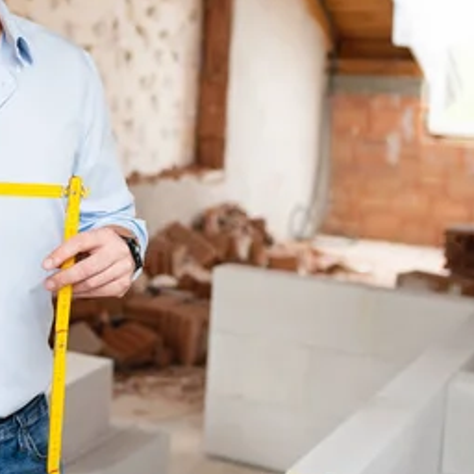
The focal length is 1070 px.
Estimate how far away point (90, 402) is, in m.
3.299
